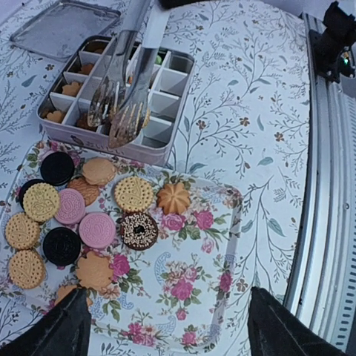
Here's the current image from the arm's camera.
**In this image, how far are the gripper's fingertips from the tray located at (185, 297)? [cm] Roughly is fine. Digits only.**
20

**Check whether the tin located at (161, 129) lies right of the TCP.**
No.

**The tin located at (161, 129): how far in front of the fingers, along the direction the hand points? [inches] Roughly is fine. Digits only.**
10

